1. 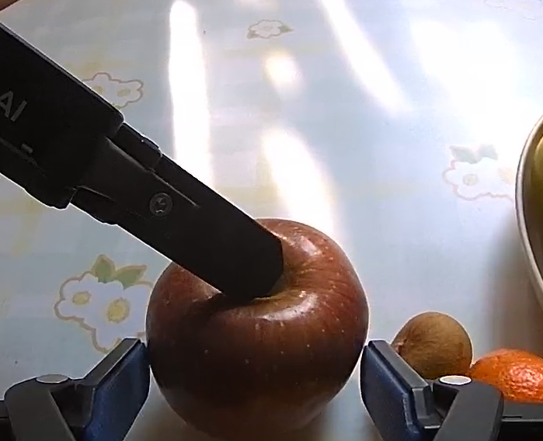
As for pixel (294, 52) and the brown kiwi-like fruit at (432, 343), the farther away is pixel (294, 52).
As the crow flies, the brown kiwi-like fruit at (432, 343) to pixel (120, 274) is 13.1 cm.
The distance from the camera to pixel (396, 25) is 32.9 cm.
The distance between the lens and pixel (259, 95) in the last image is 29.4 cm.
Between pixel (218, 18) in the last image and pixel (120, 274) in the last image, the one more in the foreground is pixel (120, 274) in the last image.
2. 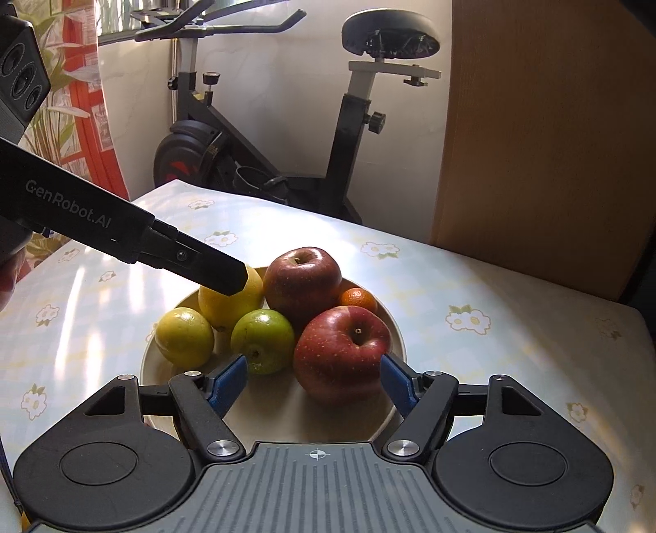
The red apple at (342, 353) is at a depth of 16.9 cm.
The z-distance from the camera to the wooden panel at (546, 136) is 24.1 cm.
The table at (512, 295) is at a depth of 29.0 cm.
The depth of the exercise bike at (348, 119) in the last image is 66.3 cm.
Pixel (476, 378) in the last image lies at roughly 21.7 cm from the camera.
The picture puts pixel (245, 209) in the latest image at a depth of 45.7 cm.
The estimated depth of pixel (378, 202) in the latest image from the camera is 109.8 cm.
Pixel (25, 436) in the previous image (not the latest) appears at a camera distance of 7.4 cm.
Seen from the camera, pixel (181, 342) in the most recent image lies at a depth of 20.9 cm.
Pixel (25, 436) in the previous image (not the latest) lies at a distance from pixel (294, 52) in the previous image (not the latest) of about 27.8 cm.
